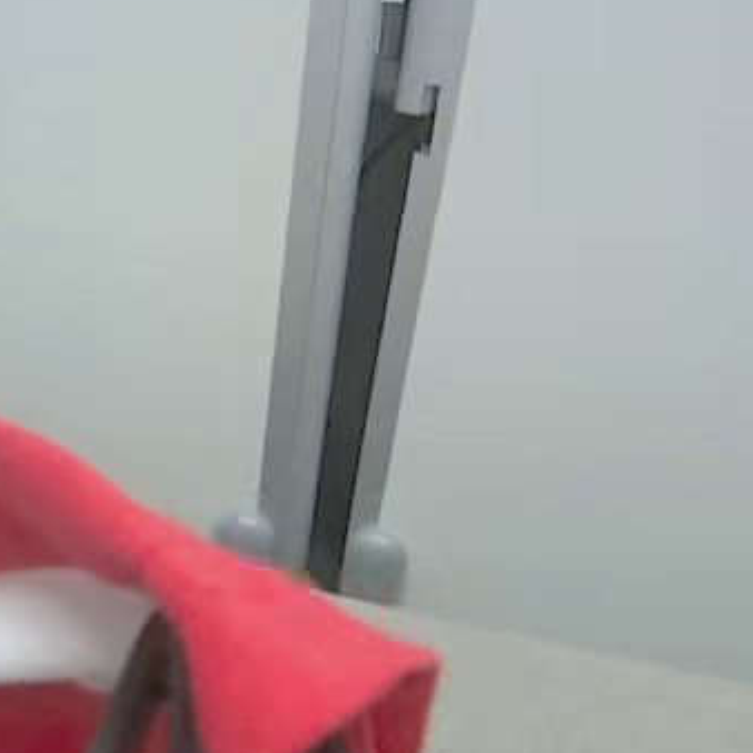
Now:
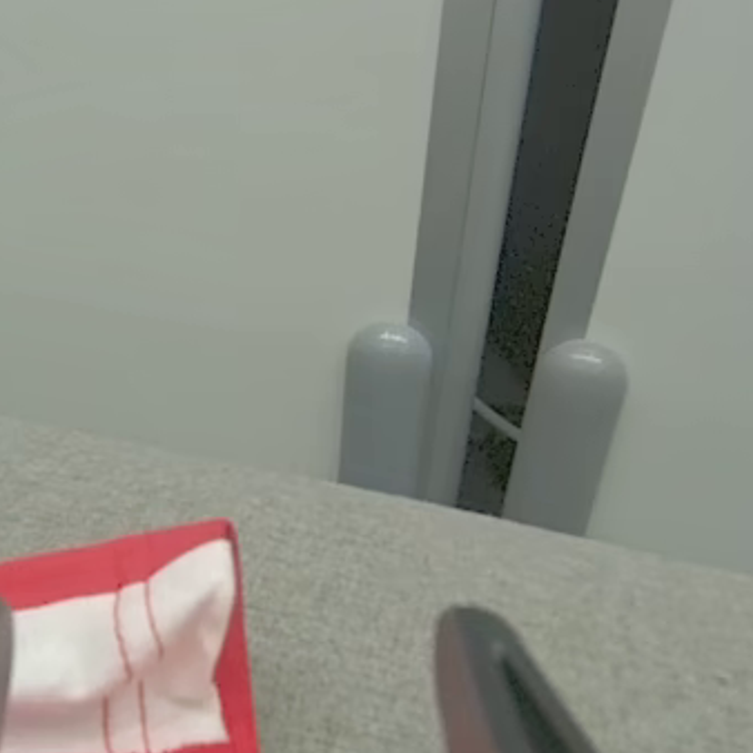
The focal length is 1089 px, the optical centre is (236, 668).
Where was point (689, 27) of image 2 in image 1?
[437, 336]
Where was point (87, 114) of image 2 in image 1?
[42, 349]
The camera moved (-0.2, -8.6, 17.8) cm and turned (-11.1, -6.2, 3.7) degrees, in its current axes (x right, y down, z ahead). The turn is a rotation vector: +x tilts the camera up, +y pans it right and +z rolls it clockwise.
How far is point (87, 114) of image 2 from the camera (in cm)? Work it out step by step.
Same point in image 1: (42, 349)
Lens distortion: small
Corrected for the turn = (42, 349) rotated by (11.1, 6.2, -3.7) degrees = (123, 121)
Parallax in x = 123 - 87 = 36 px
Pixels from centre = 123 - 236 = -113 px
Depth = (focal length * move right - pixels from centre * move ahead) / parallax = (1089 * (-0.2) - (-113) * 17.8) / 36 = (-217.8 - (-2011.4)) / 36 = 1793.6 / 36 = 49.8 cm
